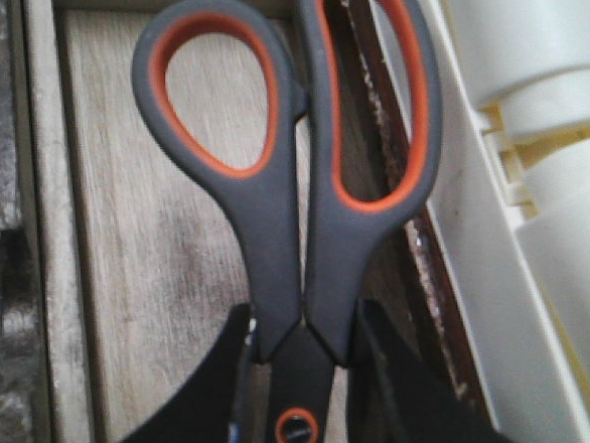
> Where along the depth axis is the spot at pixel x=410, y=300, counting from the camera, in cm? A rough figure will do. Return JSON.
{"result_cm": 15}
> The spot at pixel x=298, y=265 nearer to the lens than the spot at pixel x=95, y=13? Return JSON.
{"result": true}
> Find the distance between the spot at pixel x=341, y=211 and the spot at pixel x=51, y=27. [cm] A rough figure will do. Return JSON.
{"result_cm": 14}
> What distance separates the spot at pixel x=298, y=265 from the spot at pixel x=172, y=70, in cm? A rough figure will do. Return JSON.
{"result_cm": 15}
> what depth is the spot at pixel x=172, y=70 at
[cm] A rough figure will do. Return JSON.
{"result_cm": 24}
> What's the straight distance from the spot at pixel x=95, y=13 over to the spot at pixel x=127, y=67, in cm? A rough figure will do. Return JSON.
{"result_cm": 3}
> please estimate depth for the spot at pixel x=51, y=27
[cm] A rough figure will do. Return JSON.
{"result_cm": 19}
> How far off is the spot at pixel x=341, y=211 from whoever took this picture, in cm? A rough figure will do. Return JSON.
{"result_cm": 13}
